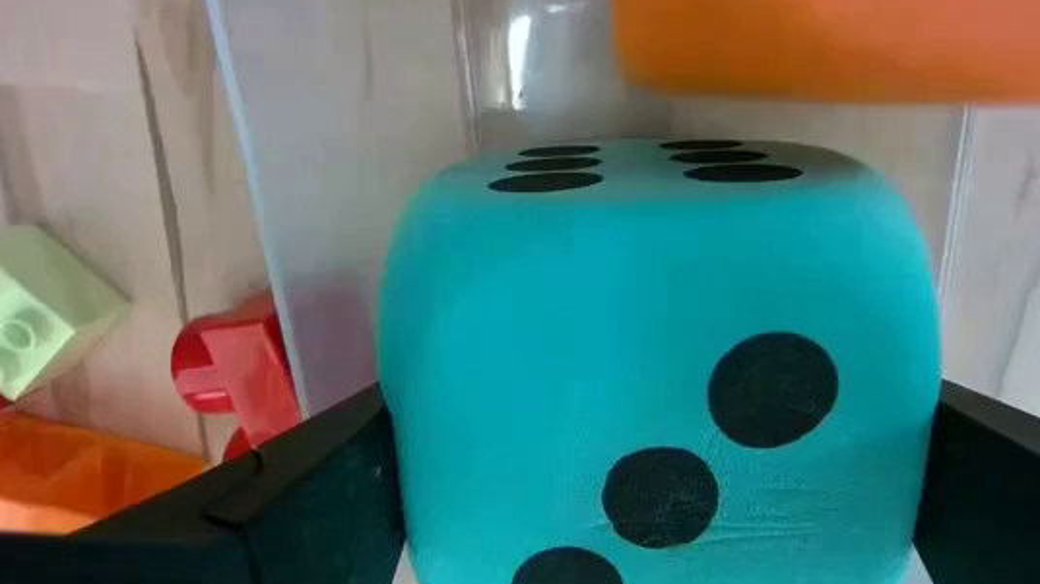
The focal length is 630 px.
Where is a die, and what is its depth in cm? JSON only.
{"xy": [658, 359], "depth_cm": 7.4}
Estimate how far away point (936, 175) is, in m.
0.150
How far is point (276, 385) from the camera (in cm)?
14.3
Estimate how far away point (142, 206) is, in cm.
16.4
